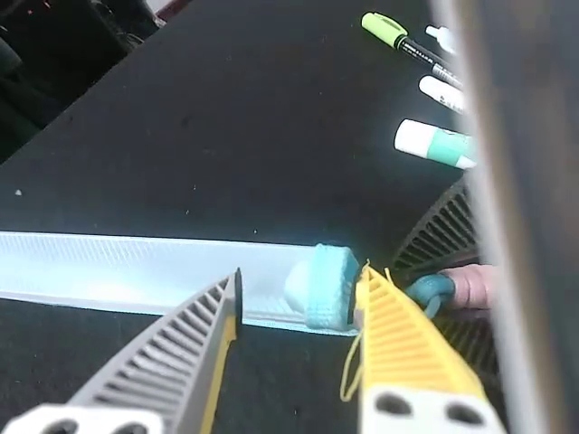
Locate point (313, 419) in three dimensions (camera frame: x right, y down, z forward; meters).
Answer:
(0.018, 0.111, 0.223)

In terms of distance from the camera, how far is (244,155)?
0.328 meters

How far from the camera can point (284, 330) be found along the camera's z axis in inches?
9.84

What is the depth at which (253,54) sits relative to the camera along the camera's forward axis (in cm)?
38.2

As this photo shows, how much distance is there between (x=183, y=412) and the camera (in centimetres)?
7.8

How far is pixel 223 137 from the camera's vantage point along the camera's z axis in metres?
0.345

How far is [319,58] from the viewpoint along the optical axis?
35.1 centimetres

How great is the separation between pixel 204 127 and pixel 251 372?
208 millimetres

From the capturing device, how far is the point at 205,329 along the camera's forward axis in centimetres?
10.4

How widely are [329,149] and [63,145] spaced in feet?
0.910

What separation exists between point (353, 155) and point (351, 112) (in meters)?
0.040

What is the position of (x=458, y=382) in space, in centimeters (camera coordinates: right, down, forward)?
(3.6, 3.4, 8.3)

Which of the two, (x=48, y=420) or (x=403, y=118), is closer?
(x=48, y=420)

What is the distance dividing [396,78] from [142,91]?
0.811ft

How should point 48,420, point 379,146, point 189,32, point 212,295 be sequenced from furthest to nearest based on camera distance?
1. point 189,32
2. point 379,146
3. point 212,295
4. point 48,420

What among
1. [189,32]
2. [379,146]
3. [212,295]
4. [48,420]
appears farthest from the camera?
[189,32]

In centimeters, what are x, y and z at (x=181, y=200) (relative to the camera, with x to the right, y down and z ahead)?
(-7.8, -0.9, 32.9)

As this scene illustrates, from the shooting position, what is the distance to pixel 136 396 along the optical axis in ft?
0.264

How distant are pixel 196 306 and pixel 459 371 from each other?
6.7cm

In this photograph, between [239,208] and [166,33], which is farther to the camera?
[166,33]

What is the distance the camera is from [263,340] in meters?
0.252

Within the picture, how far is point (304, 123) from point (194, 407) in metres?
0.265
